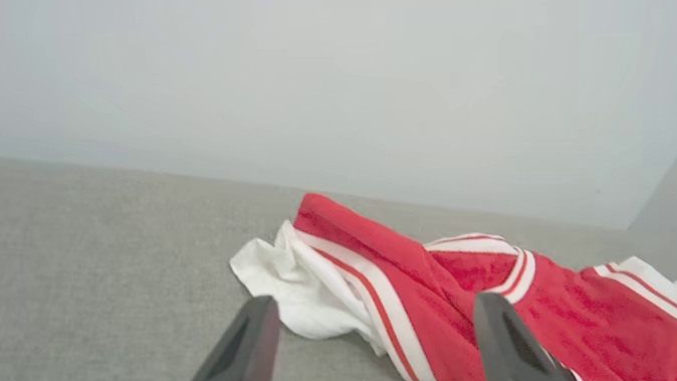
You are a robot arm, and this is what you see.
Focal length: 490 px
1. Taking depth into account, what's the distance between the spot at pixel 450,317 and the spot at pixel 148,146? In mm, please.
My estimate is 404 millimeters.
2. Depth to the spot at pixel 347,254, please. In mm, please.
293 millimeters from the camera.
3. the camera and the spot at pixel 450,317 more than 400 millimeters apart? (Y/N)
N.
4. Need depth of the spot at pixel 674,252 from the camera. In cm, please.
Around 44.4 centimeters.
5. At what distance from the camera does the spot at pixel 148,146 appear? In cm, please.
I'd say 54.5 centimeters.
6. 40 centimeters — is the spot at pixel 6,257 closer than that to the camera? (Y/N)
Y.
